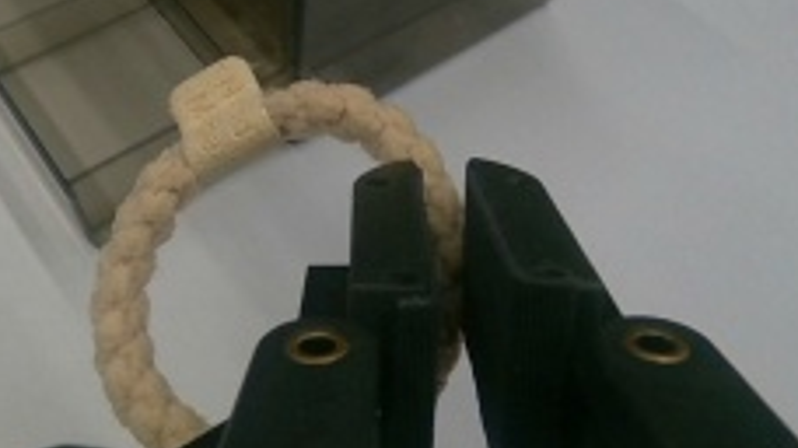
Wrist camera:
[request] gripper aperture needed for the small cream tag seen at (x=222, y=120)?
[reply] 1.0 cm.
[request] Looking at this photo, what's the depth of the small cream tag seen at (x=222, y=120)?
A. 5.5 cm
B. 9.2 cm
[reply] B
